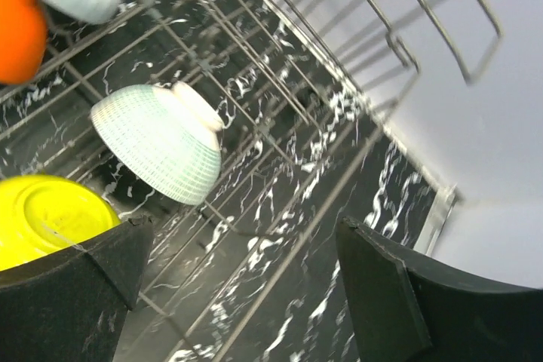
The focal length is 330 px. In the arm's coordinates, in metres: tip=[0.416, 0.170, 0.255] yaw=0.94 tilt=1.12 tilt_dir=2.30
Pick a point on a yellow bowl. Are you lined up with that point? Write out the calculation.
Yellow bowl: pixel (35, 214)
Spot straight below the gripper: (163, 240)
Offset right in the image ~ -0.097 m
Offset up in the image ~ 0.009 m
Image right, in the arm's axes = (cos(yaw), sin(yaw)) = (cos(0.94), sin(0.94)) = (0.590, 0.808)
Image up, in the arm's axes = (-sin(yaw), cos(yaw)) = (-0.808, 0.590)
Move = offset right * image right + offset up * image up = -0.097 * (0.590, 0.808) + 0.009 * (-0.808, 0.590) = (-0.065, -0.073) m
Target = tip + move = (0.416, 0.170) + (-0.065, -0.073) = (0.351, 0.097) m
Distance to move = sqrt((-0.065)**2 + (-0.073)**2) = 0.098 m
Lined up (within 0.02 m)? 0.098 >= 0.02, so no
